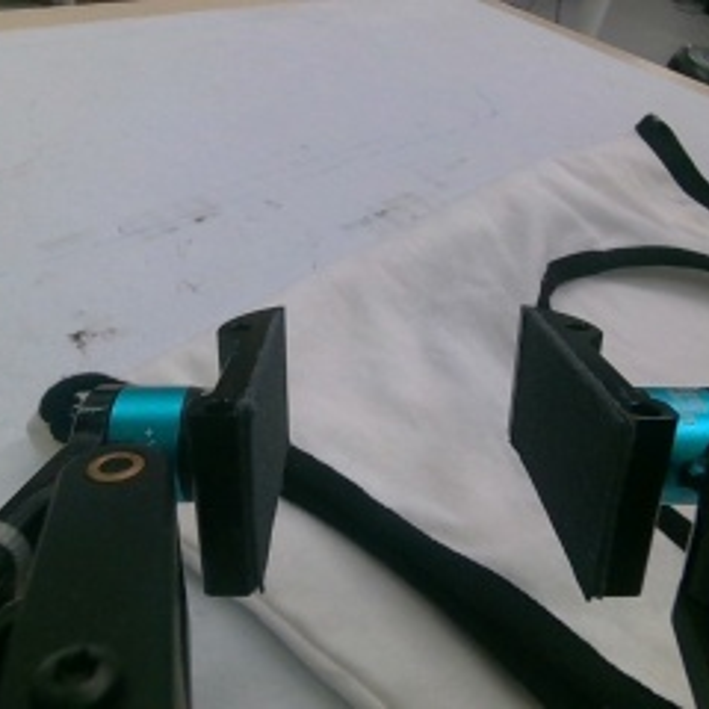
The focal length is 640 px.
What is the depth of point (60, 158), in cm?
26.1
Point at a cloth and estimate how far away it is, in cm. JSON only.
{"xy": [403, 317], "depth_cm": 22.3}
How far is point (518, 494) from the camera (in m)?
0.174
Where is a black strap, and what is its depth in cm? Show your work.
Pixel: (536, 645)
Edges: (450, 618), (485, 571)
Size in pixels = √((485 − 450)² + (618 − 571)²) = 59 px
True size ≈ 1.4 cm
Distance from the camera = focal length × true size / size in pixels = 640 × 1.4 / 59 = 15.2 cm
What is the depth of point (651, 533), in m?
0.080
